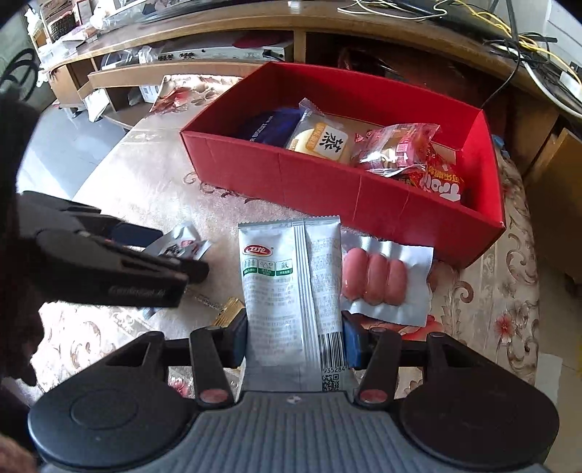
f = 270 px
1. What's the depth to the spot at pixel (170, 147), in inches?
Depth: 12.1 in.
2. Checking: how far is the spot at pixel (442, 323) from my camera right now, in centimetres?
It's 18.8 cm away.
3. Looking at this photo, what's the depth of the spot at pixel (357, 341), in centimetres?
Close to 10.0 cm.
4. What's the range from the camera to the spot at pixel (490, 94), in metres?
Depth: 0.339 m.
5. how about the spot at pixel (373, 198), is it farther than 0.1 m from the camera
Yes
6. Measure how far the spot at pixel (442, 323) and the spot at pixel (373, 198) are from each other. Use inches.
Roughly 4.5 in.
